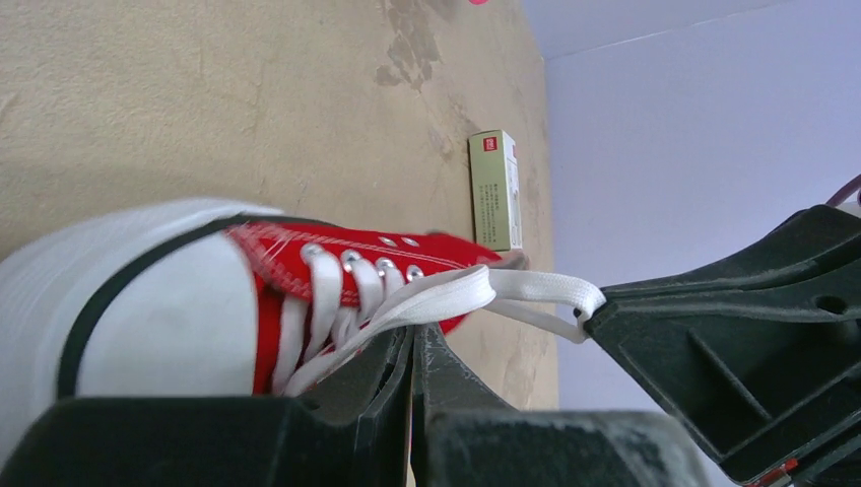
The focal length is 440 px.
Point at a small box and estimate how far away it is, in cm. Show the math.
Pixel: (495, 189)
Endpoints: (471, 192), (517, 189)
Apparent size = sqrt((517 - 471)^2 + (192 - 189)^2) = 46 px
Real size: about 4.5 cm
Distance from the camera = focal length * real size / apparent size = 440 * 4.5 / 46 = 43.0 cm
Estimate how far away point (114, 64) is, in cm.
13.3
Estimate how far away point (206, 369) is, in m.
0.11
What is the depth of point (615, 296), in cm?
13.7
